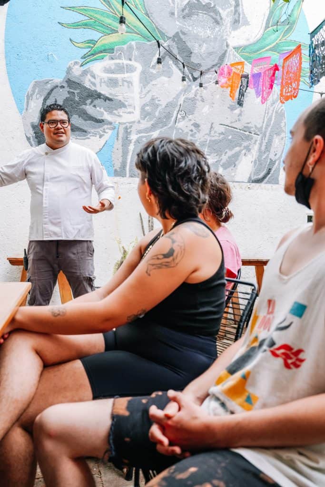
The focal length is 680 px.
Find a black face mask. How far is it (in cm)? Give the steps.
Position in the image: (304, 184)
Edge pixels: (302, 204), (310, 143)
Size in the image = sqrt((310 - 302)^2 + (204 - 143)^2) = 62 px
Physical size ≈ 15.3 cm
Depth = focal length * physical size / size in the image = 680 * 15.3 / 62 = 167.8 cm
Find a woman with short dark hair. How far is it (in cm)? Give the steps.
Position in the image: (218, 222)
Edge pixels: (212, 171), (231, 287)
Size in the image = sqrt((231 - 212)^2 + (287 - 171)^2) = 118 px
Physical size ≈ 55.0 cm
Depth = focal length * physical size / size in the image = 680 * 55.0 / 118 = 316.9 cm
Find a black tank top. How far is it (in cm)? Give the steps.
Position in the image: (192, 301)
Edge pixels: (186, 332), (206, 225)
Size in the image = sqrt((206 - 186)^2 + (332 - 225)^2) = 109 px
Physical size ≈ 32.3 cm
Depth = focal length * physical size / size in the image = 680 * 32.3 / 109 = 201.5 cm
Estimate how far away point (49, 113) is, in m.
4.047
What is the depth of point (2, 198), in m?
4.702
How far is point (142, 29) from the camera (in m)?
4.884
